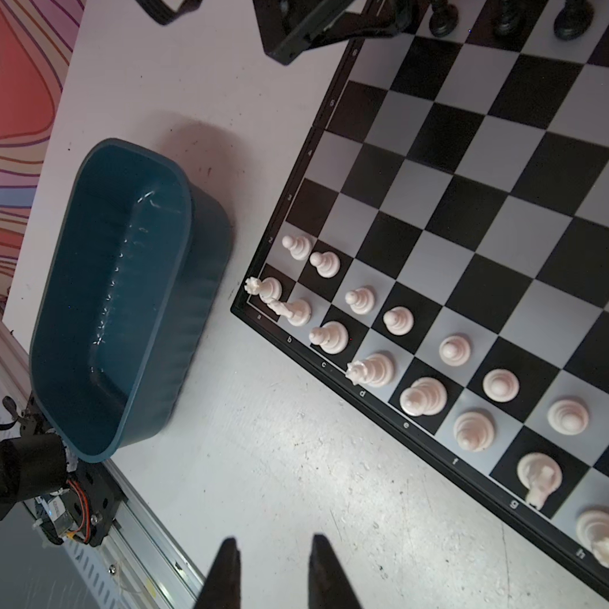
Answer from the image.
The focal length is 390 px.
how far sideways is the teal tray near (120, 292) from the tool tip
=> Left by 15.5 cm.
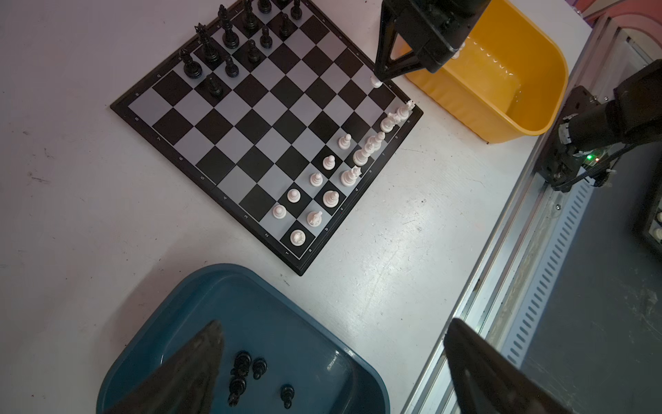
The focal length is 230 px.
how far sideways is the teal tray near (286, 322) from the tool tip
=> Left by 5.2 cm.
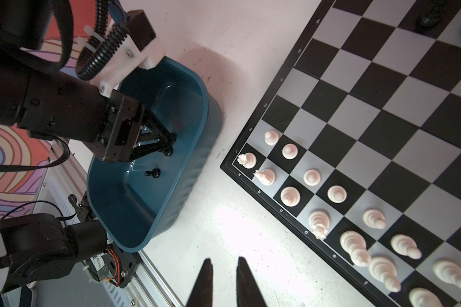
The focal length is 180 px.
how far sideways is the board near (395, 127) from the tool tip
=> Right by 16.0 cm.
